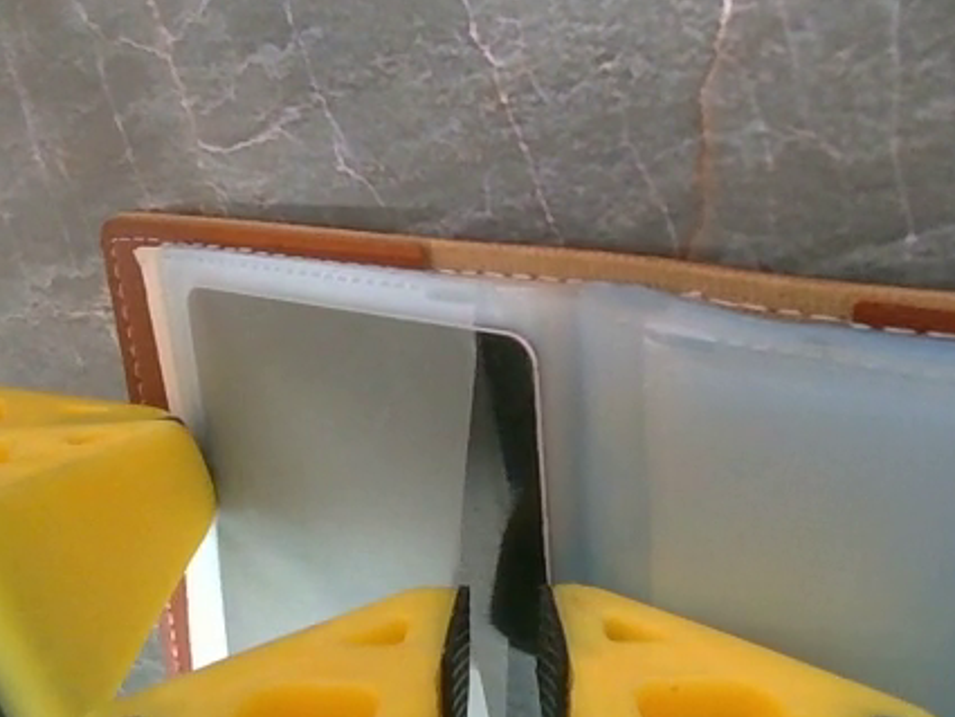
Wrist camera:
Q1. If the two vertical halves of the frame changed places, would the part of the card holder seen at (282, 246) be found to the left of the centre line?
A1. No

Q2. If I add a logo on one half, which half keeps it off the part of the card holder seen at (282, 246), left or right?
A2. Right

